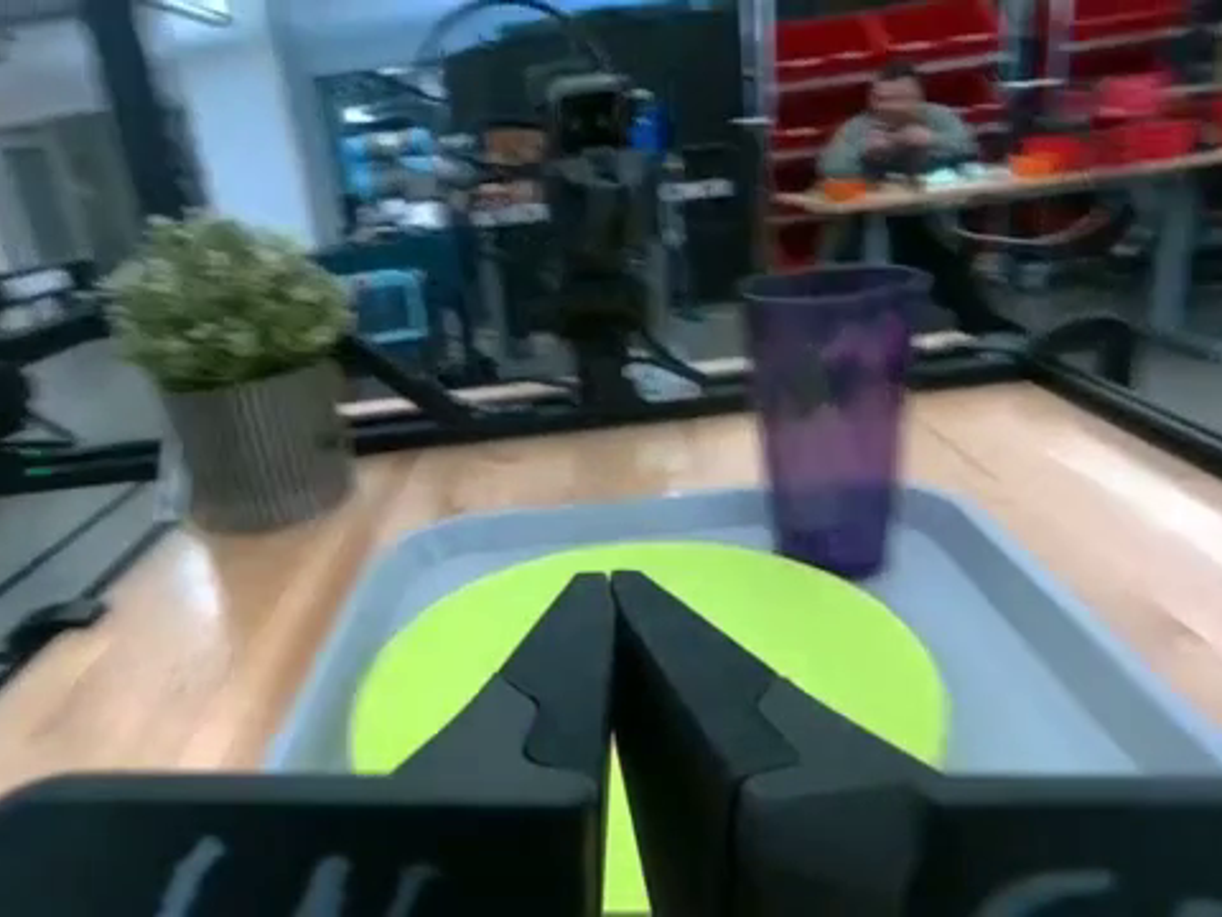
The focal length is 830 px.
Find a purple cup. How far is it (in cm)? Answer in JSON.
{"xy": [828, 314], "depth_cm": 38.2}
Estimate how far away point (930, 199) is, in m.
2.70
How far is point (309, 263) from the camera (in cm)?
60.8
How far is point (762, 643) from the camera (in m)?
0.39
